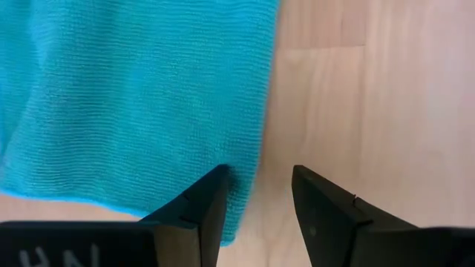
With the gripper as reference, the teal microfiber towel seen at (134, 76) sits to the left.
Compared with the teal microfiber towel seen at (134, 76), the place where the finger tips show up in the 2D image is lower.
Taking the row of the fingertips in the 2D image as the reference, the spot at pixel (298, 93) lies above it.
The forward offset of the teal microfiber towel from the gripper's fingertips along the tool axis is 26 millimetres.
